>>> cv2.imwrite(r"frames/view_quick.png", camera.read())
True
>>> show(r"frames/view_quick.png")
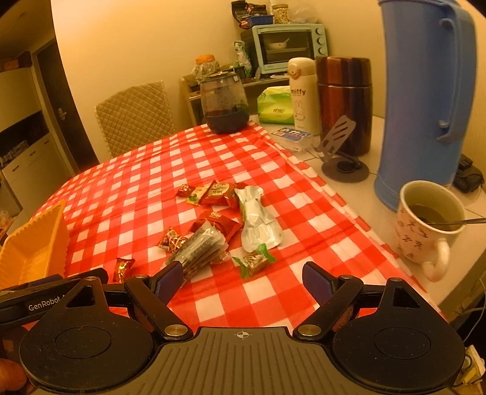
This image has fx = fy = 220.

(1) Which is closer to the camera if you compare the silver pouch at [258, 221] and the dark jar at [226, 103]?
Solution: the silver pouch
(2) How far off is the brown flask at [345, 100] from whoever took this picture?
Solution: 35.5 cm
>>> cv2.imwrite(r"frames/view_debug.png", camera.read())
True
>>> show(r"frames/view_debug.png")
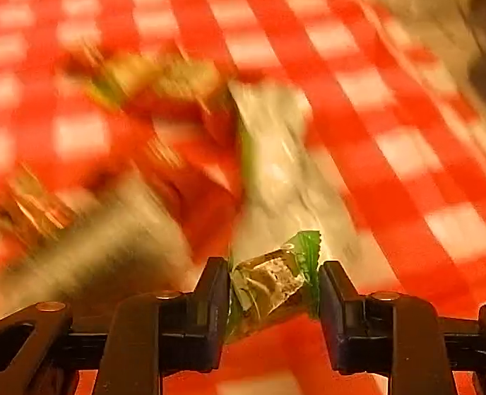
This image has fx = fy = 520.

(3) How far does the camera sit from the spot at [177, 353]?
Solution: 9.2 cm
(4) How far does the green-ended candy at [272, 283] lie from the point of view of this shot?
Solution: 13.4 cm
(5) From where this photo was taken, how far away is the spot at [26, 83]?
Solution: 31.2 cm
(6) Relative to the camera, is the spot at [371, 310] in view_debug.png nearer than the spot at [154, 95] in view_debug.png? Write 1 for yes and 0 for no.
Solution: 1
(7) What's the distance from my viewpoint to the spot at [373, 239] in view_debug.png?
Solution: 23.5 cm
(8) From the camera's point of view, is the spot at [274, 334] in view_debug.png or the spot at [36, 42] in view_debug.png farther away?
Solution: the spot at [36, 42] in view_debug.png
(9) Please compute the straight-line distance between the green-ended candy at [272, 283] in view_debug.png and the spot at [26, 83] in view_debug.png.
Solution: 24.8 cm
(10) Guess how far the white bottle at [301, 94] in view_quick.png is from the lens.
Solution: 45.4 cm
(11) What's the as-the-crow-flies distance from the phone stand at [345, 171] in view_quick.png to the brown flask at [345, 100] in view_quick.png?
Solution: 13.5 cm
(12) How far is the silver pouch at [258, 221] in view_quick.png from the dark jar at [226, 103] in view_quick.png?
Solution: 40.5 cm
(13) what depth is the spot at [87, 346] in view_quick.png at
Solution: 4.1 cm
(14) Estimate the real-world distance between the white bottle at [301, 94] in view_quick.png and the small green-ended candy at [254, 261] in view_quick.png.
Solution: 39.6 cm
